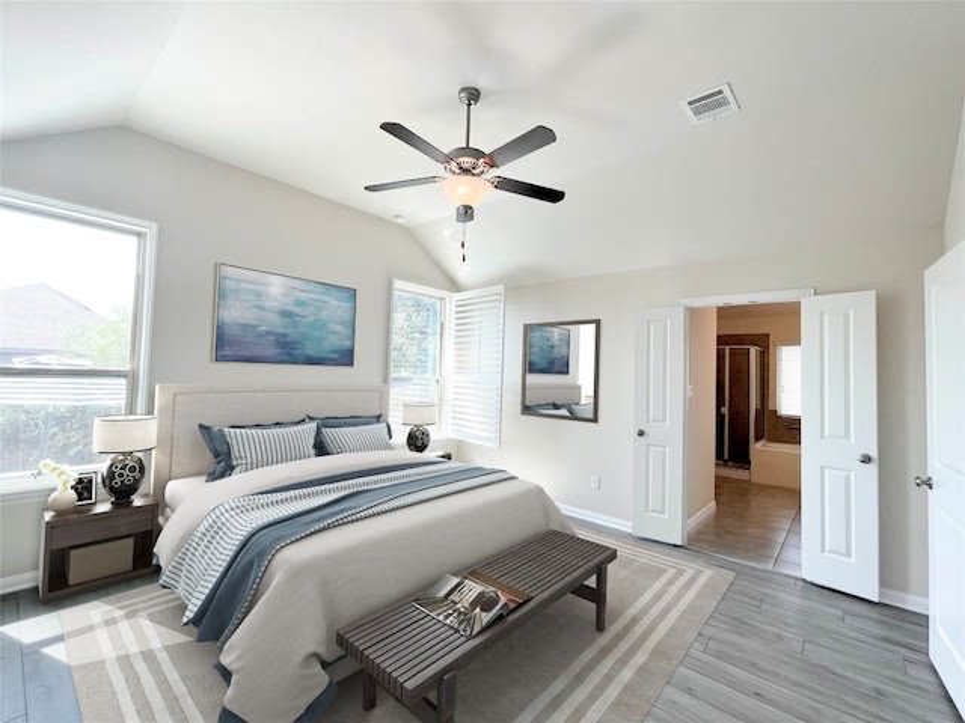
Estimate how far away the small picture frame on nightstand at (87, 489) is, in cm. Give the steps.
Opposite edges: (86, 471), (85, 504)
Real size ≈ 21.5 cm
Size in pixels = sqrt((86 - 85)^2 + (504 - 471)^2) = 33 px
Focal length ≈ 440 px
Depth = focal length * real size / size in pixels = 440 * 21.5 / 33 = 286.7 cm
